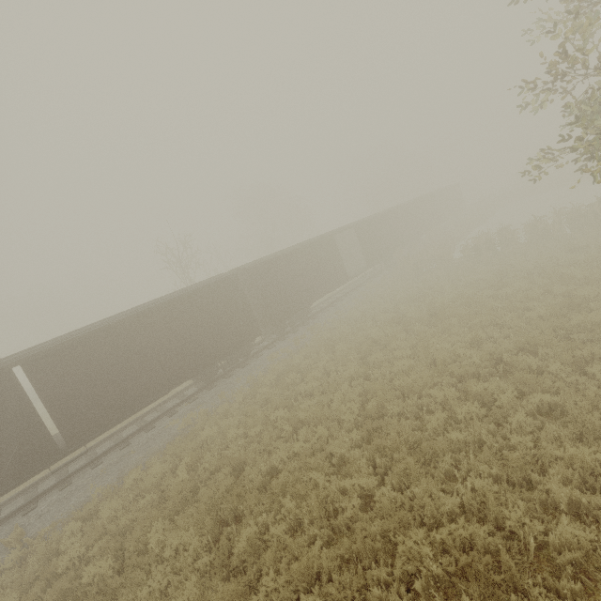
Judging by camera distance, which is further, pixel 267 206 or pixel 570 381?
pixel 267 206

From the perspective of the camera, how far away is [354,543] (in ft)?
17.8

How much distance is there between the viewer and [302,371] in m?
14.1

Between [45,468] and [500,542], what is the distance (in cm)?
1286

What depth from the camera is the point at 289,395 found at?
1190 centimetres

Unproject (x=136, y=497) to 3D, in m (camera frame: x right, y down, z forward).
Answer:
(-5.18, 6.22, 9.51)

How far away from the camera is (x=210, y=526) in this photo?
6.88 m

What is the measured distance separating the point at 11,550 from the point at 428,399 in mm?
12430

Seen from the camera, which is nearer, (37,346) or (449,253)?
(37,346)

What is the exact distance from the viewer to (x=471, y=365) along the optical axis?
8742 millimetres

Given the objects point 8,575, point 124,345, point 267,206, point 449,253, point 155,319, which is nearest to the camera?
point 8,575

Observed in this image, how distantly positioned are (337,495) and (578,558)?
3.92m

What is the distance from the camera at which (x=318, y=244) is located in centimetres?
2059

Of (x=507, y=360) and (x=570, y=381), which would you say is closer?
(x=570, y=381)

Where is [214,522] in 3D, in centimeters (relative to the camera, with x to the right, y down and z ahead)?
(-199, 516, 698)

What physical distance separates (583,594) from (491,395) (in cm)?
418

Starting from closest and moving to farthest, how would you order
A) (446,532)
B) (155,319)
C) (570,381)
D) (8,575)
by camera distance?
(446,532) → (570,381) → (8,575) → (155,319)

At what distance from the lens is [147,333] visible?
12719 mm

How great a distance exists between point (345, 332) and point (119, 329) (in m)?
10.4

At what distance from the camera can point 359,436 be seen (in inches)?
309
